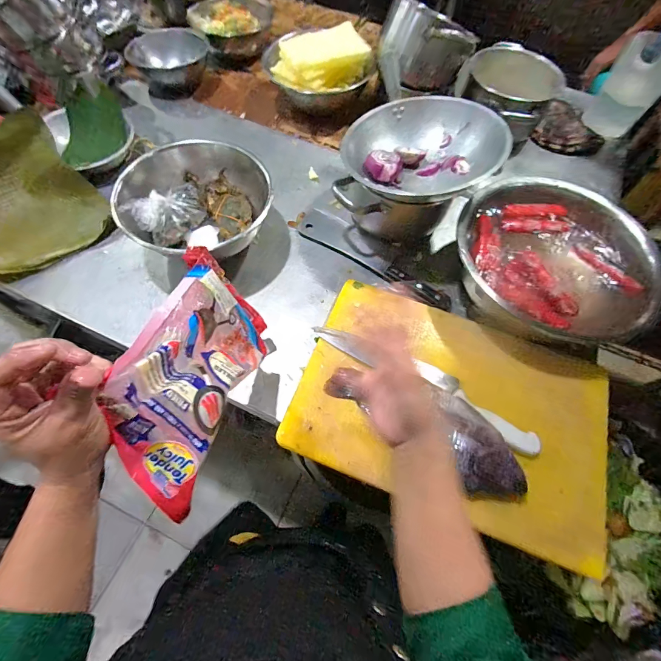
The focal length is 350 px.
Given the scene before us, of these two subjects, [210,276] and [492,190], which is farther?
[492,190]

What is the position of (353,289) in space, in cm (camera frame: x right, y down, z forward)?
(4.0, -7.0, 59.9)

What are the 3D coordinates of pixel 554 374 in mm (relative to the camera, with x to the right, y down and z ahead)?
(347, 68, 541)

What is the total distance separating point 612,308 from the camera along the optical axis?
51.5 centimetres

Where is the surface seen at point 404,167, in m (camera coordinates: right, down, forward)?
(0.136, -0.299, 0.640)

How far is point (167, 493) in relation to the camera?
0.313 meters

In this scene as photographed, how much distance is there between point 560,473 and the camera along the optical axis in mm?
497

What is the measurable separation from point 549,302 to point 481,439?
0.249 metres

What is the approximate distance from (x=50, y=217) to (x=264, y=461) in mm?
958

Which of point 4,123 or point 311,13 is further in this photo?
point 311,13

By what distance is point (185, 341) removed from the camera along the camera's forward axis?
0.346 m

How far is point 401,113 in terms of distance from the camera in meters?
0.654

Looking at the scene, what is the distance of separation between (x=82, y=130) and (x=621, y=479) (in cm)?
149.4

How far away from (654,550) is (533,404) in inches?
22.01

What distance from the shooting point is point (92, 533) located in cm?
30.6

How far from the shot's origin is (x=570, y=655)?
78.1 cm

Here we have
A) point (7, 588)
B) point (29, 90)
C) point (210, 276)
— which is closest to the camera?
point (7, 588)

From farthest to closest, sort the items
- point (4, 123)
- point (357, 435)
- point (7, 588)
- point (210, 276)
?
1. point (4, 123)
2. point (357, 435)
3. point (210, 276)
4. point (7, 588)

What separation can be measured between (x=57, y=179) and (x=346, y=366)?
0.678 m

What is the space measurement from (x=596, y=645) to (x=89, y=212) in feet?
4.670

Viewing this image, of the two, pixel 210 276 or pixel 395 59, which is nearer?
pixel 210 276

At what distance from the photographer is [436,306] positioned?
1.967 feet

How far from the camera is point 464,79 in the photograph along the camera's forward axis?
2.692ft
